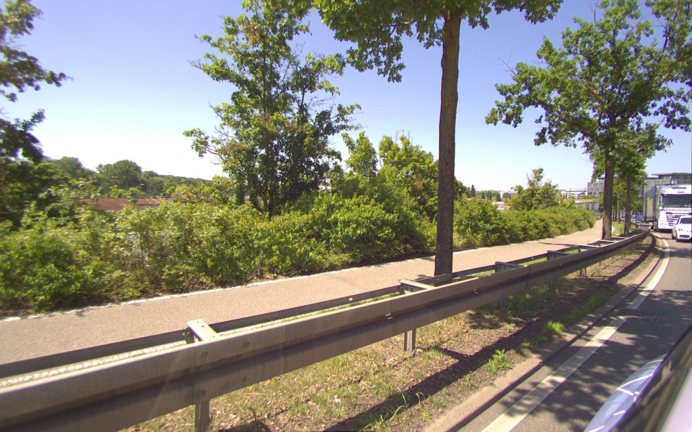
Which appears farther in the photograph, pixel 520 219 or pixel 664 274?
pixel 520 219

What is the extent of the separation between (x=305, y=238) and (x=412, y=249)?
3186 mm

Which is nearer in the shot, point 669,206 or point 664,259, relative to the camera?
point 664,259

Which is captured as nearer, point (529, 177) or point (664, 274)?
point (664, 274)

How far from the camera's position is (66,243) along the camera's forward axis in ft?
16.0

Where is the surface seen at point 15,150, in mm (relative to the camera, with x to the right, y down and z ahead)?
(-9127, -1660, 10025)

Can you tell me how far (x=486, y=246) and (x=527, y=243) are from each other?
8.80 feet

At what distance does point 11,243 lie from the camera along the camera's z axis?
14.4 ft

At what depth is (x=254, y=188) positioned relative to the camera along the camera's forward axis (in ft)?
30.4

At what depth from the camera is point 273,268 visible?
22.3 ft

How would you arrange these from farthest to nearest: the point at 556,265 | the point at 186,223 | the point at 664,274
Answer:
the point at 664,274
the point at 186,223
the point at 556,265

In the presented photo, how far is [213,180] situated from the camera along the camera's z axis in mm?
9342

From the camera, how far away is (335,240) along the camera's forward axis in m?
7.87

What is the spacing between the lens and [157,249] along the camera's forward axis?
5537 millimetres

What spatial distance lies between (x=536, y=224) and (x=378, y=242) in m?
12.1

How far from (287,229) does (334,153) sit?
156 inches

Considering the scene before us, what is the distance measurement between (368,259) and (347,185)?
137 inches

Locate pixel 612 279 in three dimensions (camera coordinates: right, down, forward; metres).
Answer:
(5.21, 1.25, 6.87)

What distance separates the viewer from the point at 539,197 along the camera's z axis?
30.1 meters

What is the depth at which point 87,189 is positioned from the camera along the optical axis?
5.49 meters

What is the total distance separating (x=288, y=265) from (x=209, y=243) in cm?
156

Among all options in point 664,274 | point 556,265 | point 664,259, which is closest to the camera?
point 556,265

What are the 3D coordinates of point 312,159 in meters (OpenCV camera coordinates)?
(-0.82, -1.42, 10.07)
